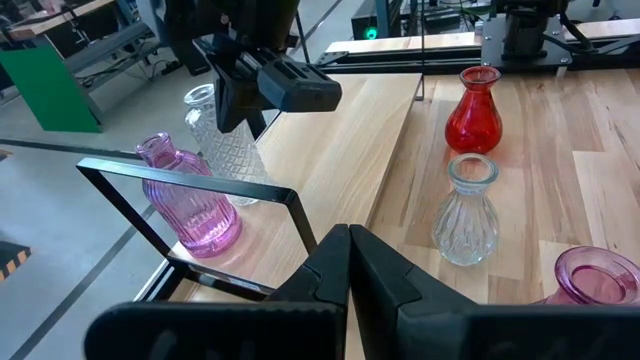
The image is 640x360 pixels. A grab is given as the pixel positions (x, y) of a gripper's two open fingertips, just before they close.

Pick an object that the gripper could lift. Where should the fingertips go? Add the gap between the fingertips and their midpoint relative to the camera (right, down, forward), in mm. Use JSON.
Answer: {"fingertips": [[436, 195], [500, 189]], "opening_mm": 52, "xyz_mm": [125, 8, 276]}

